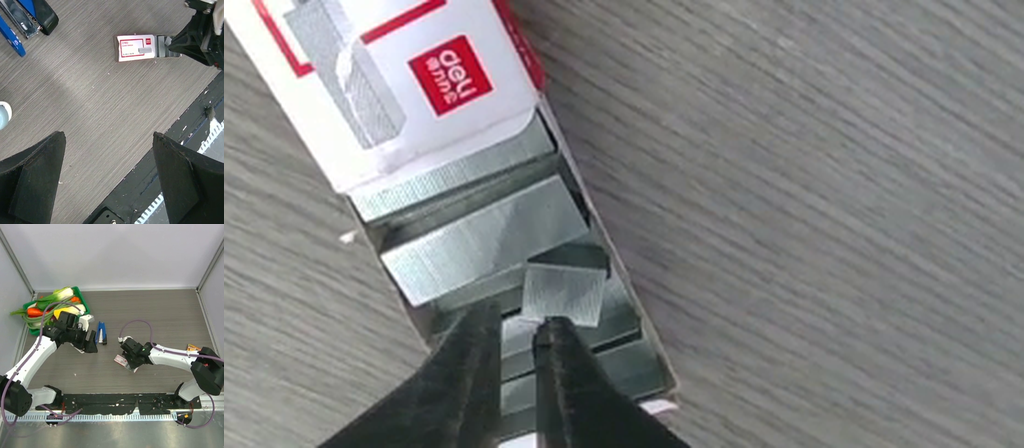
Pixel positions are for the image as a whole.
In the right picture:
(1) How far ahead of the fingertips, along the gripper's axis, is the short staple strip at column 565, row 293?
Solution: Something like 0.8 cm.
